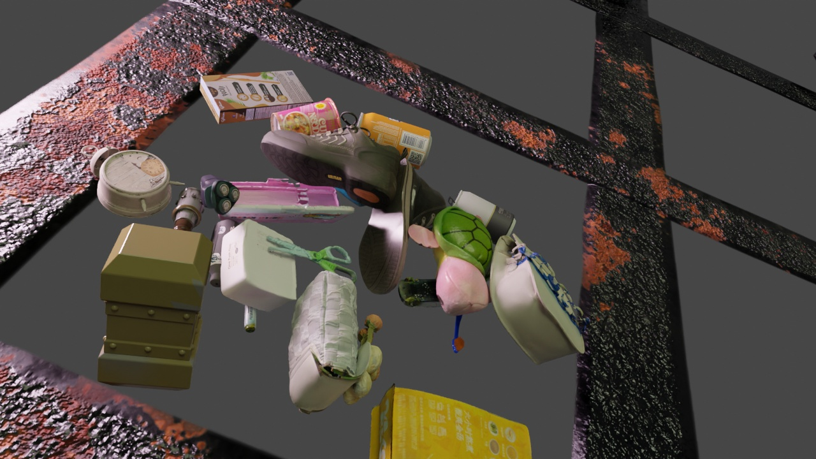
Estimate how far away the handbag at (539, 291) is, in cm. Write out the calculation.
Edge pixels: (502, 235), (582, 353)
Actual size parallel to the image plane ~ 22.5 cm
Apparent size = sqrt((582 - 502)**2 + (353 - 235)**2) = 143 px
Focal length ~ 580 px
Distance = focal length * actual size / apparent size = 580 * 22.5 / 143 = 91.3 cm
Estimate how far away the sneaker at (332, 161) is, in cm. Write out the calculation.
Edge pixels: (261, 139), (400, 191)
Actual size parallel to the image plane ~ 23.9 cm
Apparent size = sqrt((400 - 261)**2 + (191 - 139)**2) = 148 px
Distance = focal length * actual size / apparent size = 580 * 23.9 / 148 = 93.7 cm
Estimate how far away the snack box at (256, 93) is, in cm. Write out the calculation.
Edge pixels: (205, 100), (308, 93)
Actual size parallel to the image plane ~ 20.0 cm
Apparent size = sqrt((308 - 205)**2 + (100 - 93)**2) = 103 px
Distance = focal length * actual size / apparent size = 580 * 20.0 / 103 = 112.6 cm
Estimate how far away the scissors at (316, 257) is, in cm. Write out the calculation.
Edge pixels: (266, 240), (353, 271)
Actual size parallel to the image plane ~ 13.7 cm
Apparent size = sqrt((353 - 266)**2 + (271 - 240)**2) = 92 px
Distance = focal length * actual size / apparent size = 580 * 13.7 / 92 = 86.4 cm
